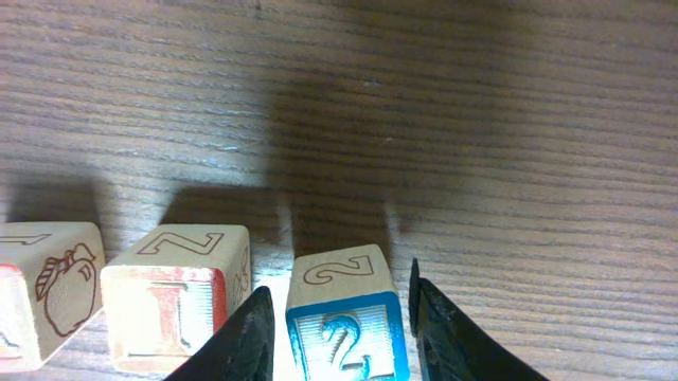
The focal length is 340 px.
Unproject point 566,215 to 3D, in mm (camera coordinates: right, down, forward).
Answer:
(79, 9, 116)

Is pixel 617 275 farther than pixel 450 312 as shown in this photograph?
Yes

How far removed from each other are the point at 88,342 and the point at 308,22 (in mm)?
131

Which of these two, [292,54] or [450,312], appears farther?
[292,54]

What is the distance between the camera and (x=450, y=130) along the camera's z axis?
0.108 meters

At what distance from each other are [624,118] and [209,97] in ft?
0.430

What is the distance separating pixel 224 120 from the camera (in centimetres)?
10.4

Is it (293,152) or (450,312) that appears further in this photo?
(293,152)

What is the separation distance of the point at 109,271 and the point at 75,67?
62 mm

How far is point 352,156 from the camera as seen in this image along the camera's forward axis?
109mm

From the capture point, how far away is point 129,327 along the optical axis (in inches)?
3.37

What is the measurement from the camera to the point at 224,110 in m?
0.104

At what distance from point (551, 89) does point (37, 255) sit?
153 mm

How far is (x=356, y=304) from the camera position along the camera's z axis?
87 mm

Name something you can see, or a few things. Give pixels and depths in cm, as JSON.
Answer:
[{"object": "block", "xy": [42, 302], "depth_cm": 8.7}]

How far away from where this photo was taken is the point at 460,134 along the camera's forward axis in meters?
0.109

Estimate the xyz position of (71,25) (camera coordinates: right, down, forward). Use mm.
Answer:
(-75, -46, 96)

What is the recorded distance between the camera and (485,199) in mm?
114
